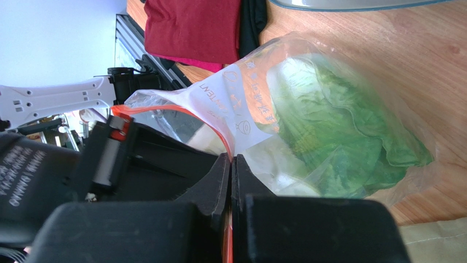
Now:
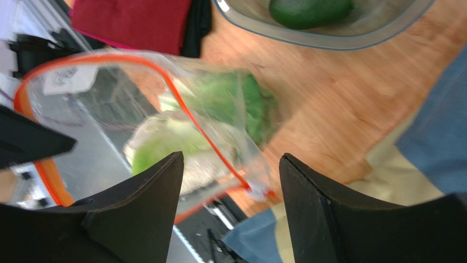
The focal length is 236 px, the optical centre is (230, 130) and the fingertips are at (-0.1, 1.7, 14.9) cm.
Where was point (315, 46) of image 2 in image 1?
[409, 3]
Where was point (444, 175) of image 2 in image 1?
out of view
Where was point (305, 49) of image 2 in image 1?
[396, 13]
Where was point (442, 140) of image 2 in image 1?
out of view
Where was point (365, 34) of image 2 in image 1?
out of view
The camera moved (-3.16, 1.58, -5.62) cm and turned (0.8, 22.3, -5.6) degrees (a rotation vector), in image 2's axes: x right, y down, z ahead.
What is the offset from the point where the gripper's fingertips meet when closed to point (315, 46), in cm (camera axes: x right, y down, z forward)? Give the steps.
Match in image 1: (409, 3)
Lens distortion: small
With the camera's turn undone = (409, 3) rotated by (-0.8, -22.3, 5.6) degrees = (301, 40)
Shift in x = 301 - 315 = -14 px
Pixels from centre = 301 - 230 = 71 px
Depth = (focal length · move right - pixels from centre · move ahead) / shift = (236 · (-3.16) - 71 · (-5.62)) / (-14) = (-745.76 - (-399.02)) / (-14) = -346.74 / (-14) = 24.8 cm
Right of the camera = (x - centre x) · depth / focal length = (315 - 230) · 24.8 / 236 = 8.9 cm
Down from the camera = (y - centre y) · depth / focal length = (46 - 130) · 24.8 / 236 = -8.8 cm
Offset = (right, down, depth) - fingertips = (8.9, -8.8, 24.8) - (-0.1, 1.7, 14.9) = (9.0, -10.5, 9.9) cm
Between the fingers? no
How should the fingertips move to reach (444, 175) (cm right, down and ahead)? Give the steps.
Match in image 1: out of view, so can't triangulate
Depth ≈ 19.6 cm
Right of the camera ≈ 18.0 cm
Down from the camera ≈ 3.8 cm
Offset = (right, down, depth) - fingertips = (18.0, 3.8, 19.6) - (-0.1, 1.7, 14.9) = (18.1, 2.1, 4.7) cm
Between the fingers? no
